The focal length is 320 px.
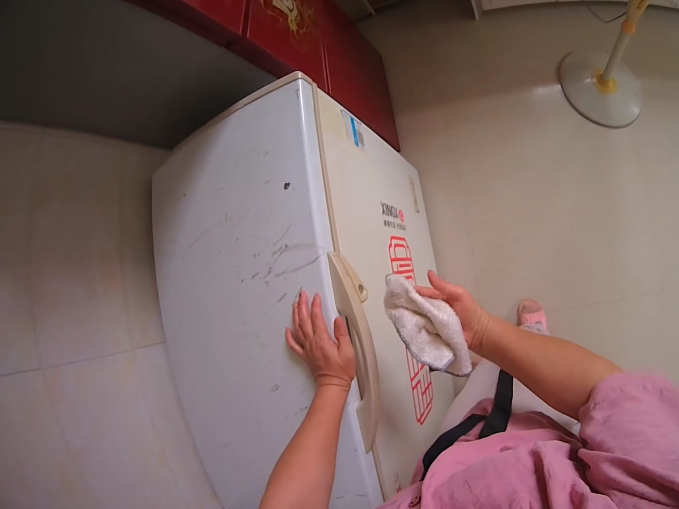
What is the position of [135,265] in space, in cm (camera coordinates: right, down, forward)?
(-57.1, 2.5, 75.1)

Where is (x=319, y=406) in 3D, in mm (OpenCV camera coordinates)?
(-33, 211, 409)

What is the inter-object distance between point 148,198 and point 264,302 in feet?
1.807

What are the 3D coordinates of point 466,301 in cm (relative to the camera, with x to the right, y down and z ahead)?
(17.2, 6.5, 40.5)

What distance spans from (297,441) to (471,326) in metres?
0.282

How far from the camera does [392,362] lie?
68.4 cm

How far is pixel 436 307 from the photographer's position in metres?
0.404

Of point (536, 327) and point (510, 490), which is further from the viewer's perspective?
point (536, 327)

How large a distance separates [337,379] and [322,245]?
20.8 cm

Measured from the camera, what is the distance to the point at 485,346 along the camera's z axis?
0.381 meters

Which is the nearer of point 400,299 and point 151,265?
point 400,299

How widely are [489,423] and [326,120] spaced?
0.598 metres

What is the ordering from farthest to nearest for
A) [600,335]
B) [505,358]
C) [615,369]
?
[600,335] → [505,358] → [615,369]

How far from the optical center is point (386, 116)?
1259 millimetres

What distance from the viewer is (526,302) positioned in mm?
1016

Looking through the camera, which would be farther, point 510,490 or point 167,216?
point 167,216

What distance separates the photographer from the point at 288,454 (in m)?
0.342

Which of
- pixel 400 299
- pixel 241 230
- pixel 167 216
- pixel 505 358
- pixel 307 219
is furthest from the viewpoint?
pixel 167 216

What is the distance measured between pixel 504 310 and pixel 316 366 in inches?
35.54

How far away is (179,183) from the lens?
0.687 meters

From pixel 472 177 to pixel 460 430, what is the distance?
3.427 ft

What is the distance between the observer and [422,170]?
1.315 m

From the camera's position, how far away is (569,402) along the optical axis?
0.258 meters
